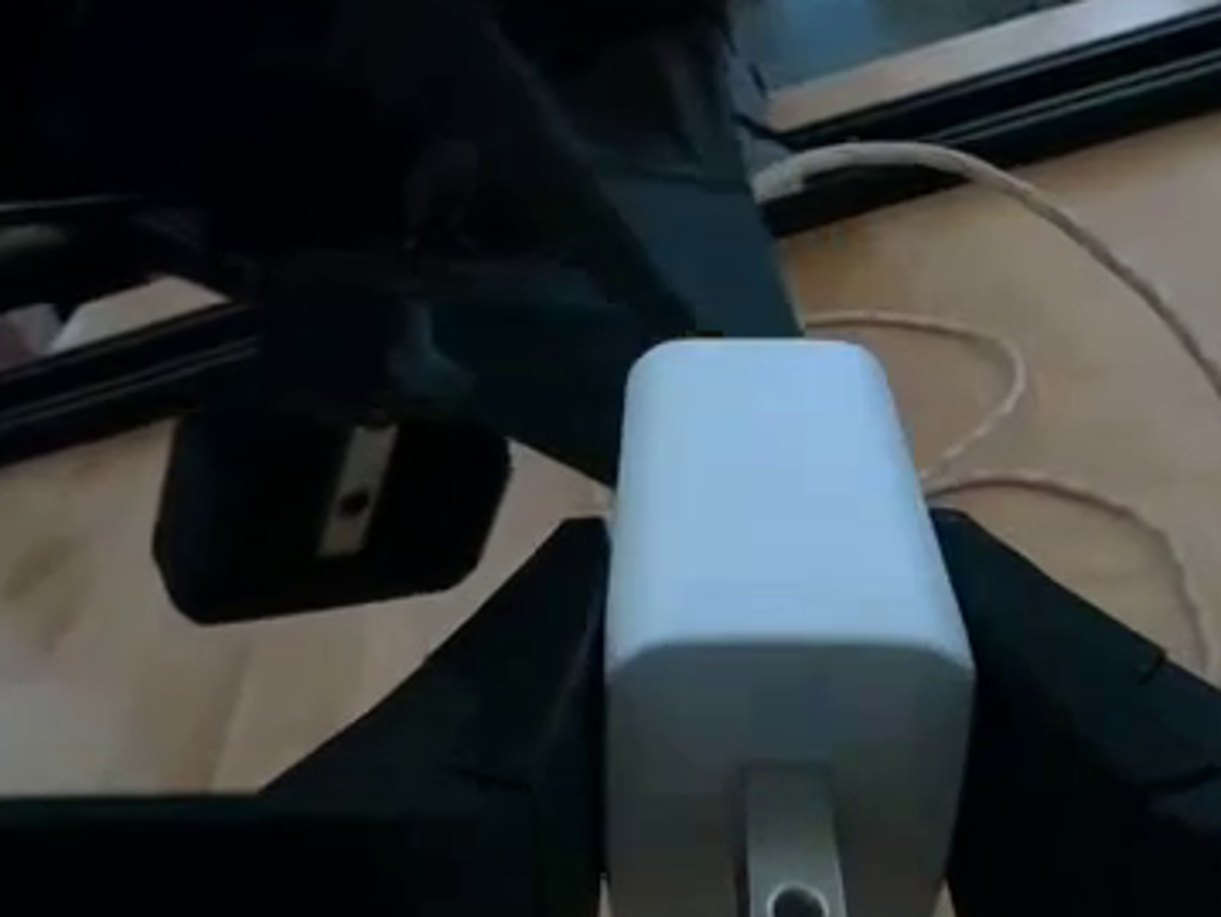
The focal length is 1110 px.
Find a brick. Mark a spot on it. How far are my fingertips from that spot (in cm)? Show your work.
Where the fingertips would meet: at (760, 564), depth ~ 10.9 cm
Brick: at (782, 594), depth ~ 7.0 cm
Ahead = object depth - fingertip depth = 7.0 - 10.9 = -3.9 cm
Right of the fingertips ~ -0.2 cm
Down from the fingertips ~ -0.5 cm
Straight-line distance = sqrt(ahead**2 + right**2 + down**2) = sqrt((-3.9)**2 + (-0.2)**2 + (-0.5)**2) = 3.9 cm
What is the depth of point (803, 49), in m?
3.138
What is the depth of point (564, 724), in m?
0.071
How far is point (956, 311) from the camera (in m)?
0.425
